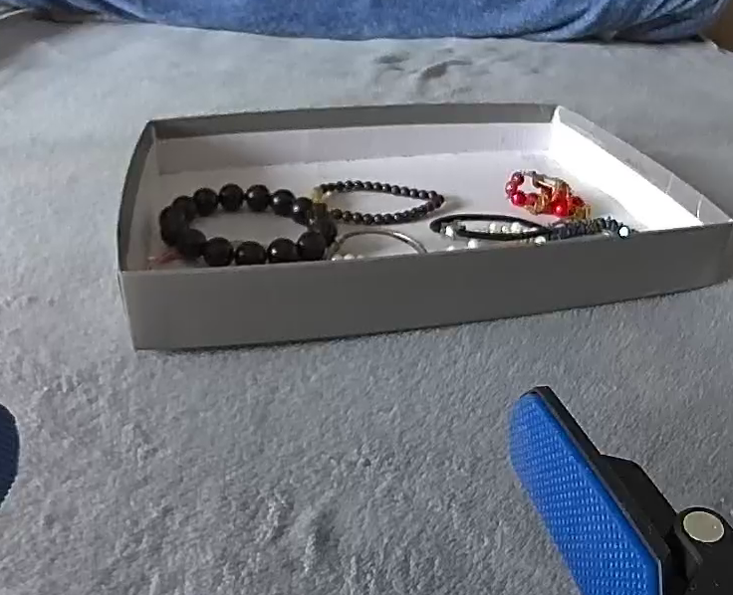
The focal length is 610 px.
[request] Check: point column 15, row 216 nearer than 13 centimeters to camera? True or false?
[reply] false
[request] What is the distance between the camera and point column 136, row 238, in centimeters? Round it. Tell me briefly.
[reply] From where the picture was taken, point column 136, row 238 is about 25 centimeters away.
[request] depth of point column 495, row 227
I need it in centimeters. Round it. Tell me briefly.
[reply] The z-distance from the camera to point column 495, row 227 is 33 centimeters.
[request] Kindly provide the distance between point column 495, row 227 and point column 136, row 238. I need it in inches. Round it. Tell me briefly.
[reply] Point column 136, row 238 lies at a distance from point column 495, row 227 of about 7 inches.
